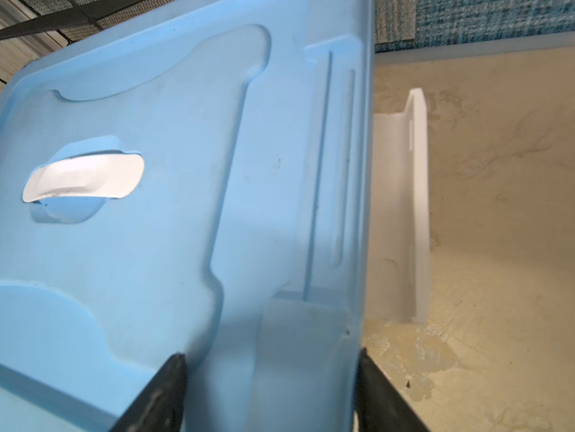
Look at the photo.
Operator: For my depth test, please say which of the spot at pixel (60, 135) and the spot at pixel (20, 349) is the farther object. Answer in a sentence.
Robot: Ranking the spot at pixel (60, 135) and the spot at pixel (20, 349) by depth, the farther comes out as the spot at pixel (60, 135).
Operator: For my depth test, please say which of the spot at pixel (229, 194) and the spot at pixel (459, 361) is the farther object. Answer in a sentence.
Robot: Ranking the spot at pixel (229, 194) and the spot at pixel (459, 361) by depth, the farther comes out as the spot at pixel (459, 361).
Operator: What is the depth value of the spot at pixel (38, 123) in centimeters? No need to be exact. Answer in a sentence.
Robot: Relative to the camera, the spot at pixel (38, 123) sits at a depth of 22 cm.
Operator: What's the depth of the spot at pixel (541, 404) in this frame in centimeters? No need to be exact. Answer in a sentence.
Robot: The distance from the camera to the spot at pixel (541, 404) is 19 cm.
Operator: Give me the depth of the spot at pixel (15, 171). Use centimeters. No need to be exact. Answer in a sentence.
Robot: Along the camera's viewing axis, the spot at pixel (15, 171) is 20 cm out.
